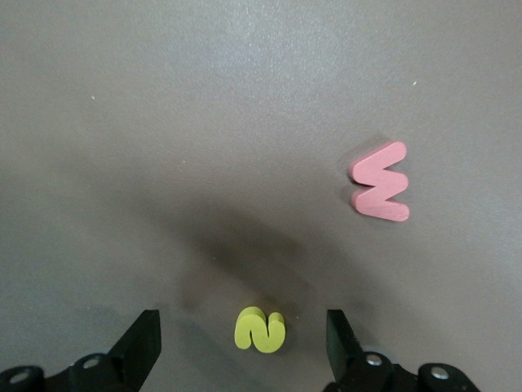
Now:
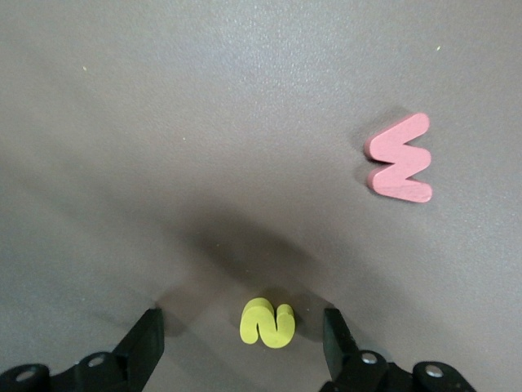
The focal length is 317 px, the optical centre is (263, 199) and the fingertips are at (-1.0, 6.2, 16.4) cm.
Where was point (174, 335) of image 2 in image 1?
[172, 338]
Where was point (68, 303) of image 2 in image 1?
[66, 302]
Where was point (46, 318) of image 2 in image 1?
[42, 318]
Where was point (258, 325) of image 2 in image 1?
[251, 331]
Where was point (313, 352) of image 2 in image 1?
[303, 357]
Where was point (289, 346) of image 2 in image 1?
[280, 351]
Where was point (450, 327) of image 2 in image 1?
[444, 330]
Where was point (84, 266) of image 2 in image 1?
[83, 266]
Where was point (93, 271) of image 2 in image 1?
[92, 271]
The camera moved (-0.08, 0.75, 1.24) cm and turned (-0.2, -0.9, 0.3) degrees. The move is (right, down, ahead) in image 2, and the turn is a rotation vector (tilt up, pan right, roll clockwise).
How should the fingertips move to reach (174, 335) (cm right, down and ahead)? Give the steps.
Match in image 1: (172, 338)
Lens distortion: small
Corrected for the turn = (172, 338) rotated by (0.2, 0.9, -0.3) degrees = (178, 337)
Disparity in x = 178 - 174 = 4 px, too small to triangulate
Depth ≈ 15.2 cm
Right of the camera = (x - centre x) · depth / focal length = (174 - 263) · 15.2 / 317 = -4.3 cm
Down from the camera = (y - centre y) · depth / focal length = (335 - 199) · 15.2 / 317 = 6.5 cm
From the fingertips = (right, down, depth) - fingertips = (-4.3, 6.5, 15.2) - (-1.0, 6.2, 16.4) = (-3.3, 0.3, -1.2) cm
Between the fingers? maybe
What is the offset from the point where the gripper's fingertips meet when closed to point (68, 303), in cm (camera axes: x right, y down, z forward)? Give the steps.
Match in image 1: (66, 302)
Lens distortion: small
Corrected for the turn = (66, 302) rotated by (0.2, 0.9, -0.3) degrees = (74, 301)
Disparity in x = 74 - 68 = 6 px, too small to triangulate
Depth ≈ 15.0 cm
Right of the camera = (x - centre x) · depth / focal length = (68 - 263) · 15.0 / 317 = -9.2 cm
Down from the camera = (y - centre y) · depth / focal length = (303 - 199) · 15.0 / 317 = 4.9 cm
From the fingertips = (right, down, depth) - fingertips = (-9.2, 4.9, 15.0) - (-1.0, 6.2, 16.4) = (-8.2, -1.3, -1.4) cm
Between the fingers? no
